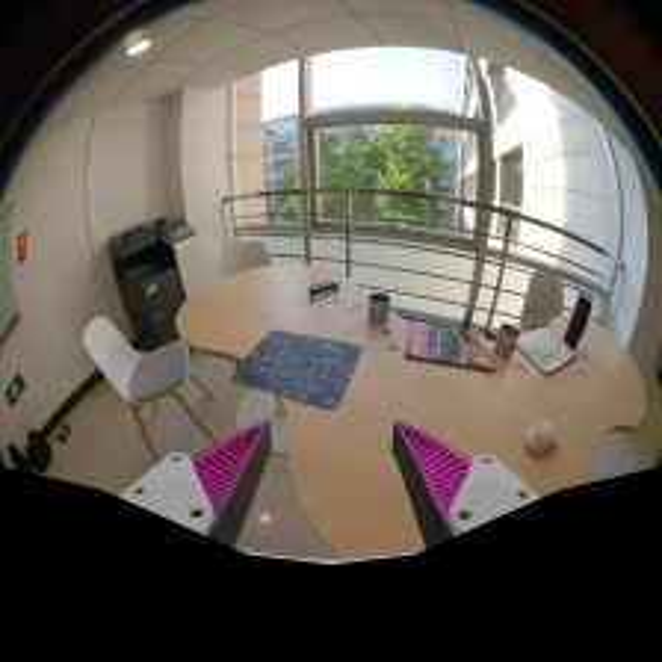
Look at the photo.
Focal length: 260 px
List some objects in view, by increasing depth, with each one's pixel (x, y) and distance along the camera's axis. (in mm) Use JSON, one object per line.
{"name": "mug", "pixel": [506, 338], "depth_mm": 650}
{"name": "dark blue patterned placemat", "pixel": [314, 370], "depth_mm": 668}
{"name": "magazine", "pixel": [542, 347], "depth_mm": 690}
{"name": "magazine", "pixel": [430, 341], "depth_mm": 762}
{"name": "mug", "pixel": [379, 305], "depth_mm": 828}
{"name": "white chair", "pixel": [140, 379], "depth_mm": 1037}
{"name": "black stapler", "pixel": [329, 288], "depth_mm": 1072}
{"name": "white chair", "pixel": [545, 294], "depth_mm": 1252}
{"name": "white chair", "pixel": [255, 406], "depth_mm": 1510}
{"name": "black printer", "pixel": [143, 261], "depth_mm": 1645}

